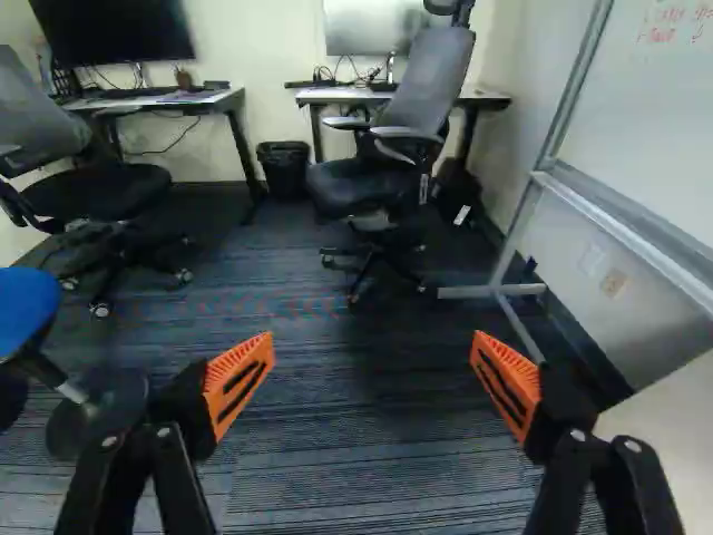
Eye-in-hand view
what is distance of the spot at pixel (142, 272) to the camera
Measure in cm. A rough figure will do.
150
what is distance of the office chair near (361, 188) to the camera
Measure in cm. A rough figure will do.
110
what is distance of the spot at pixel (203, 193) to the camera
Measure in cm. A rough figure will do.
227
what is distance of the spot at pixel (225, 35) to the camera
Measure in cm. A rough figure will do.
164
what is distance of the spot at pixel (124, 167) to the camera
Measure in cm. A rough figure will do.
126
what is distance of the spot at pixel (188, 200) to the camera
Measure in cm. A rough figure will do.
219
